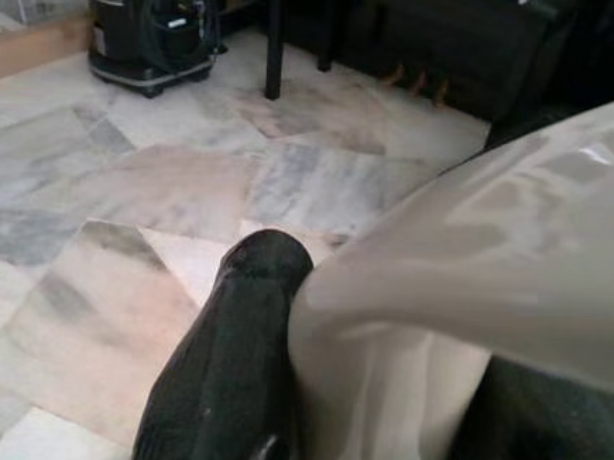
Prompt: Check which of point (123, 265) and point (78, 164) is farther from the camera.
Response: point (78, 164)

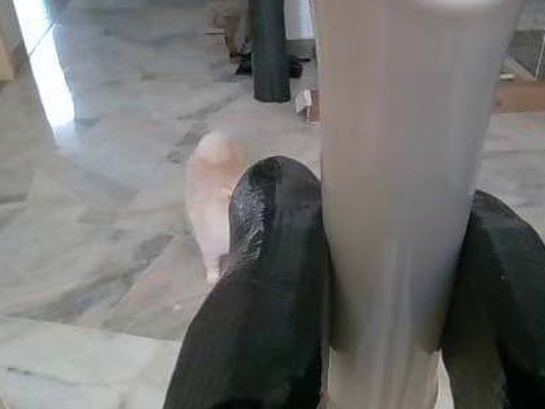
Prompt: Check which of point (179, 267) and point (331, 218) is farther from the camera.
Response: point (179, 267)

